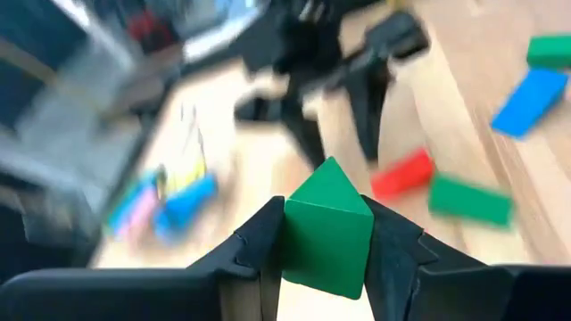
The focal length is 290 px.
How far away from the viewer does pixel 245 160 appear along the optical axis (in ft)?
1.37

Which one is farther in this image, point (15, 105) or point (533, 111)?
point (15, 105)

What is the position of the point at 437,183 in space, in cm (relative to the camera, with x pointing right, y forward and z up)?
(13.1, 25.2, -1.7)

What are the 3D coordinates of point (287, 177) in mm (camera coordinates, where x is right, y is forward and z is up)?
(0, 366, -18)

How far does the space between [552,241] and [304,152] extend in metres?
0.20

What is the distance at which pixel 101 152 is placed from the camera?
265.8 centimetres

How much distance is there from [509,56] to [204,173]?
0.40 metres

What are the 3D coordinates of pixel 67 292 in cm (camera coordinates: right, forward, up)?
(-2.8, 3.6, -1.6)

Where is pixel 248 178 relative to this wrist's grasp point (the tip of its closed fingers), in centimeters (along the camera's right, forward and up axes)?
(-6.4, 28.5, -0.2)

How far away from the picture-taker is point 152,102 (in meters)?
0.64

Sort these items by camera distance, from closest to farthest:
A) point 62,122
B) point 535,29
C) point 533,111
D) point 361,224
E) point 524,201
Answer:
point 361,224 < point 524,201 < point 533,111 < point 535,29 < point 62,122

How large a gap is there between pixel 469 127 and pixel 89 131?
141.01 inches

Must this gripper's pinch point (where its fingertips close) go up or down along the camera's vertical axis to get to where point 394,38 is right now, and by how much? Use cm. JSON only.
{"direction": "up", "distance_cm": 10.6}

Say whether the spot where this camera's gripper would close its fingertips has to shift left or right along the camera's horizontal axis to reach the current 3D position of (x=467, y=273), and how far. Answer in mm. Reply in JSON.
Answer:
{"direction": "right", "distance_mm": 17}

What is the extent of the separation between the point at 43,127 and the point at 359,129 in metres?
4.37

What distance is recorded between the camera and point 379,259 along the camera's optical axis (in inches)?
2.95

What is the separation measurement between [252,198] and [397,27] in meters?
0.25

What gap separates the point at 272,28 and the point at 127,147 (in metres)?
0.48

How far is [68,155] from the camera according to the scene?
289.2 centimetres

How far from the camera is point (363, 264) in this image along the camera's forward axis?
84mm

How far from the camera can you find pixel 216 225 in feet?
1.22

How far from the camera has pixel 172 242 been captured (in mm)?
388

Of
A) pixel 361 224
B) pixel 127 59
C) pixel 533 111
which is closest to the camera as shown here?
pixel 361 224

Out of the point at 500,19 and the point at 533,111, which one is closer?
the point at 533,111

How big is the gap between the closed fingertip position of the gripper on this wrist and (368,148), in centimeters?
14.2

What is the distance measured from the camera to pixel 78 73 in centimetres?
375.8

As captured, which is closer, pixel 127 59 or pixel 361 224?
pixel 361 224
